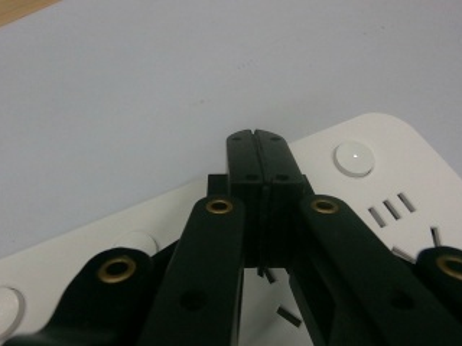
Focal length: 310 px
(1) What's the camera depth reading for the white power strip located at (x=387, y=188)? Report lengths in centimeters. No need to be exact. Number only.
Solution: 11
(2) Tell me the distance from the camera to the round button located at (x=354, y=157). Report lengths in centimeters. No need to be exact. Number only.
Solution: 12
